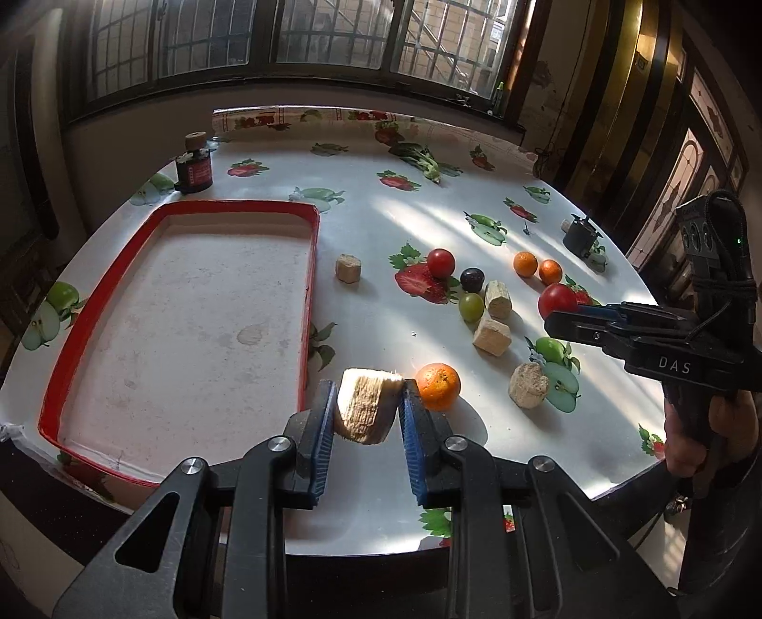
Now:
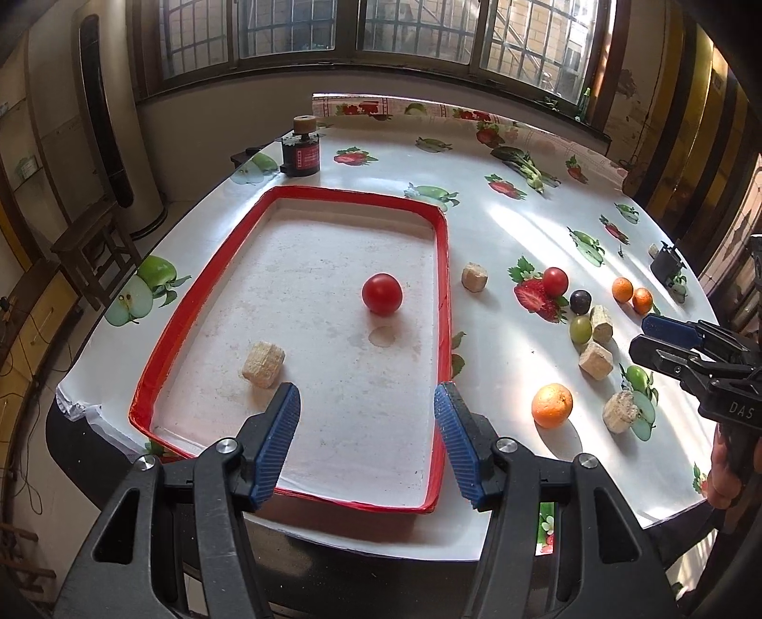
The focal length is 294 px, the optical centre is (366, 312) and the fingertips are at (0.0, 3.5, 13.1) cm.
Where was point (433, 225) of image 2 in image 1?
[310, 224]
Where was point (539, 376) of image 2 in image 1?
[422, 358]
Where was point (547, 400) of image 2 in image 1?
[426, 381]
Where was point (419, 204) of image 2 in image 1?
[296, 205]
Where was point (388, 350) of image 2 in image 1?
[255, 347]
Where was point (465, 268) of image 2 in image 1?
[337, 260]
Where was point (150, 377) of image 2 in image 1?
[53, 392]
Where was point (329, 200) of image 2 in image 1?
[212, 211]
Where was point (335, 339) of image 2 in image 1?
[205, 341]
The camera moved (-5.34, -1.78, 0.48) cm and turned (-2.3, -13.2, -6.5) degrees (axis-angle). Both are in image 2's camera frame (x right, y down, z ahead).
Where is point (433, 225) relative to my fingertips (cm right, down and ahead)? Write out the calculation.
Same point in image 1: (310, 224)
Lens distortion: too large to triangulate
Estimated depth ≈ 32.0 cm
Right of the camera ≈ 7.7 cm
Down from the camera ≈ -10.0 cm
From the fingertips = (right, down, depth) − fingertips = (7.7, -10.0, 32.0) − (0.0, 3.5, 13.1) = (7.7, -13.5, 18.9) cm
Between the fingers? no
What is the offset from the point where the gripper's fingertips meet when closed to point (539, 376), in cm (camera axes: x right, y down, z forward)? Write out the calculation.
Same point in image 1: (422, 358)
Lens distortion: too large to triangulate
Estimated depth ≈ 21.6 cm
Right of the camera ≈ 14.9 cm
Down from the camera ≈ 5.5 cm
From the fingertips = (right, down, depth) − fingertips = (14.9, 5.5, 21.6) − (0.0, 3.5, 13.1) = (14.9, 2.0, 8.5) cm
Between the fingers? no
